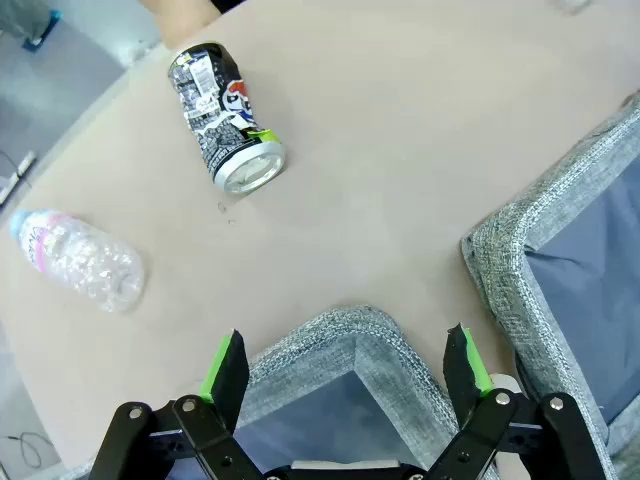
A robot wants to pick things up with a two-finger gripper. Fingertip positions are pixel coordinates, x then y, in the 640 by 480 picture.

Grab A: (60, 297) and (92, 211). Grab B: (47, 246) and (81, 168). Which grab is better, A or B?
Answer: A

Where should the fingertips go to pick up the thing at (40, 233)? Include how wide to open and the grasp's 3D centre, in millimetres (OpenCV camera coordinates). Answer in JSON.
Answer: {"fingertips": [[49, 280], [79, 206]], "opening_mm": 75, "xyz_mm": [-227, -2, 262]}

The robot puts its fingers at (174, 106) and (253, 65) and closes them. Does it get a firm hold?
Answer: Yes

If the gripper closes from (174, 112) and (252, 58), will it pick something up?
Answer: Yes

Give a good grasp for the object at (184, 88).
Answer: [[190, 143], [265, 95]]

